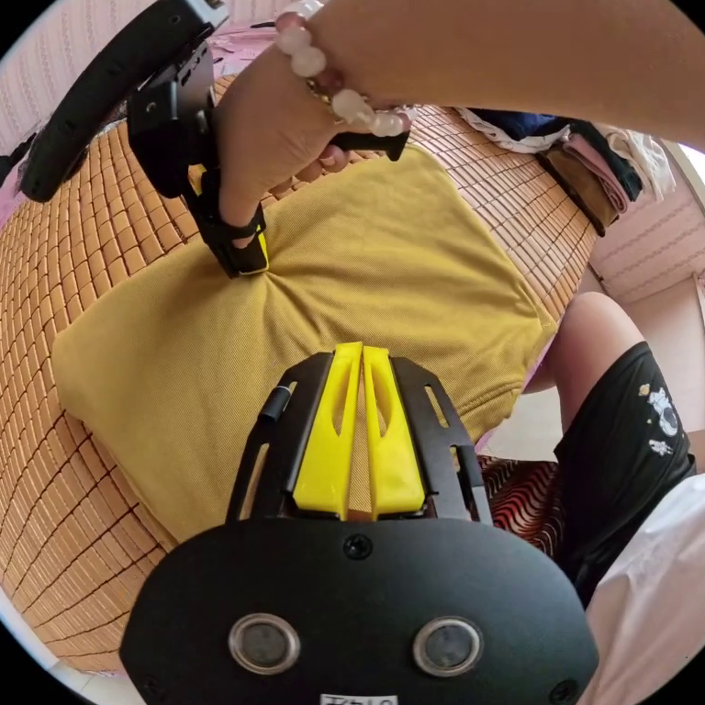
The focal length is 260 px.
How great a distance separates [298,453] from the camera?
72 millimetres

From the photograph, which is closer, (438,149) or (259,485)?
(259,485)

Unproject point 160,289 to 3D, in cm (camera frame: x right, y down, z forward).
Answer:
(-16.1, -5.0, 17.7)

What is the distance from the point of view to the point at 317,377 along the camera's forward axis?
0.099m

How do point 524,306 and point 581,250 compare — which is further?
point 581,250

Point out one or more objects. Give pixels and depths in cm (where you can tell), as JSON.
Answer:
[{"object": "bamboo mat", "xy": [61, 280]}, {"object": "yellow long sleeve", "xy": [364, 280], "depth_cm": 20.5}]

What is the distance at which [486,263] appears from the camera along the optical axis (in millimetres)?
223

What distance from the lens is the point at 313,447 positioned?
0.247 feet

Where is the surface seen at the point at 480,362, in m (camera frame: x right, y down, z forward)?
(0.107, 0.009, 0.199)

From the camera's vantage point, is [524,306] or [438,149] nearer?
[524,306]

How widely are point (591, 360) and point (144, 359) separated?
0.476 meters

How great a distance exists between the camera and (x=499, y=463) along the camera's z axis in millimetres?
390

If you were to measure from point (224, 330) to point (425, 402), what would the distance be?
0.157m

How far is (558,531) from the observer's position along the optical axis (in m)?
0.201

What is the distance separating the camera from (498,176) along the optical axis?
310mm

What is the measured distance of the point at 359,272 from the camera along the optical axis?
0.677ft

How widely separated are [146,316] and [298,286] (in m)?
0.131

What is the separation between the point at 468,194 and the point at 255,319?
30.5 cm
